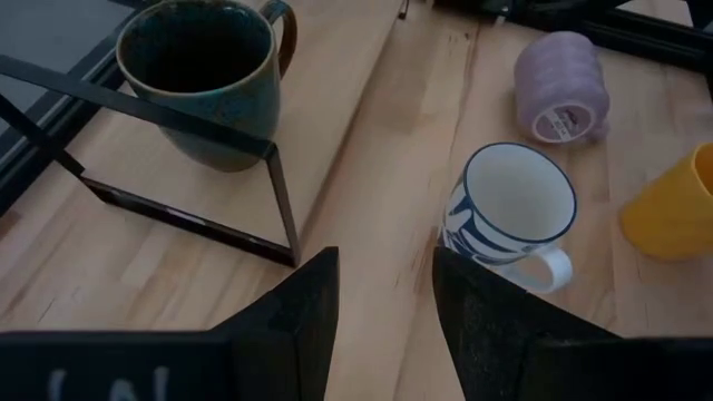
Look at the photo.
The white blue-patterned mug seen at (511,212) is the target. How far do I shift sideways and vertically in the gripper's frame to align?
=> right: 98 millimeters, down: 37 millimeters
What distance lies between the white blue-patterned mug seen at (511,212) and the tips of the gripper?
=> about 176 millimeters
